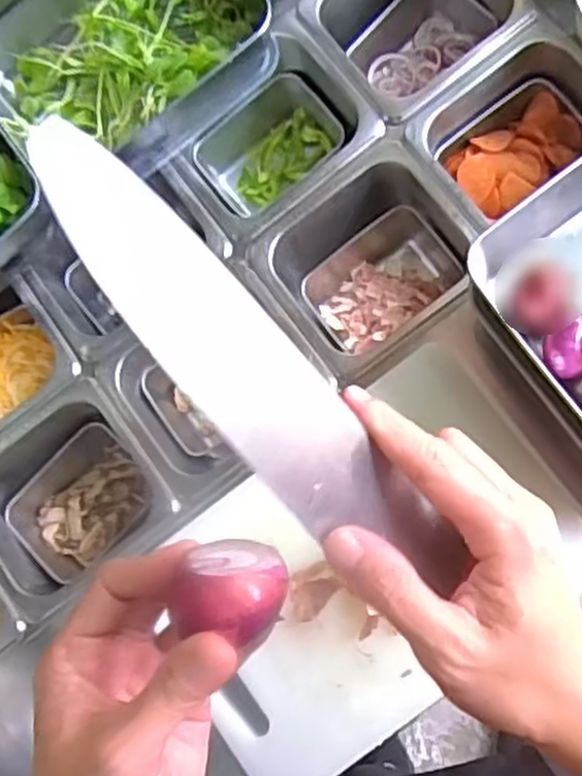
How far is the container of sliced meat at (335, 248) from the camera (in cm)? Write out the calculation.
Edges: (296, 324), (445, 209)
Actual size ≈ 17.8 cm
Size in the image = √((445 - 296)² + (324 - 209)²) = 188 px
Focal length ≈ 740 px
Depth = focal length · actual size / size in the image = 740 · 17.8 / 188 = 70.1 cm
